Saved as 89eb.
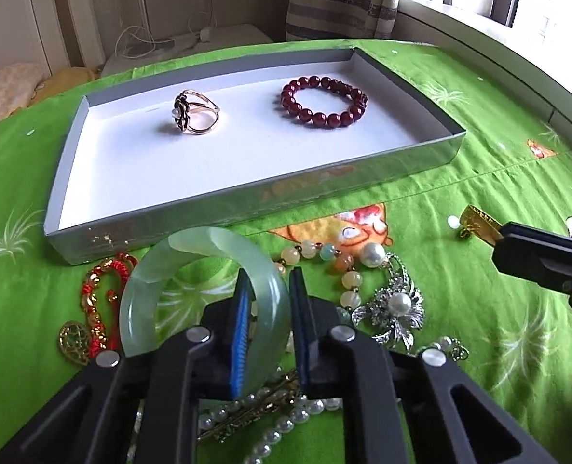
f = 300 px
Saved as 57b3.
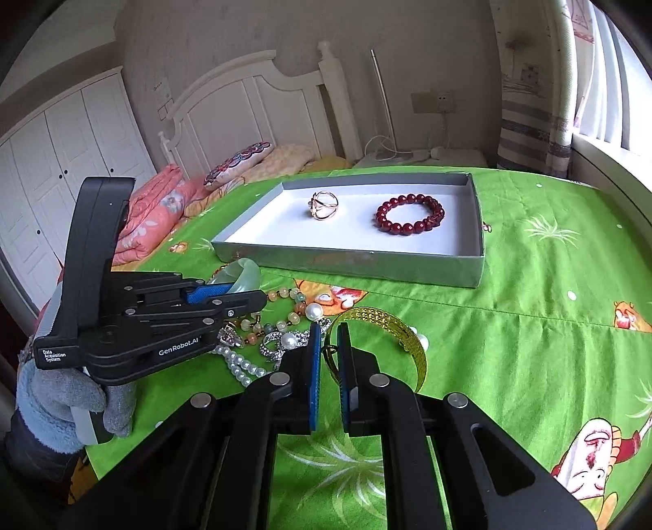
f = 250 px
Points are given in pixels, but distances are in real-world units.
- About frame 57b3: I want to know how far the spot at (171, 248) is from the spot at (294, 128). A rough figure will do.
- Straight line: 94 centimetres.
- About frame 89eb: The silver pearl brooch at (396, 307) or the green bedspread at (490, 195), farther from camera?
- I'd go with the green bedspread.
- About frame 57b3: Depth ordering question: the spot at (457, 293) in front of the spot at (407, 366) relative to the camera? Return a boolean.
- False
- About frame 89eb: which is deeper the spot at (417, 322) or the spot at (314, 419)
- It's the spot at (417, 322).
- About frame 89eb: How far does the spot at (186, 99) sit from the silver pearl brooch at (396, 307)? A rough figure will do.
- Around 20 centimetres, point to point.
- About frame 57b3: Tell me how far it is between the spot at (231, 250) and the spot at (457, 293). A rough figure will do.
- Somewhere around 23 centimetres.
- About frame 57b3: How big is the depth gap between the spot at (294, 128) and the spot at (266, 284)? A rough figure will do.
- Something like 83 centimetres.
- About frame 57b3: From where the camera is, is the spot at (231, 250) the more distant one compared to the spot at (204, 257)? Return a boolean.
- False
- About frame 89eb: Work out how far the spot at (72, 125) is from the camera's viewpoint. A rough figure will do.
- That's 18 centimetres.
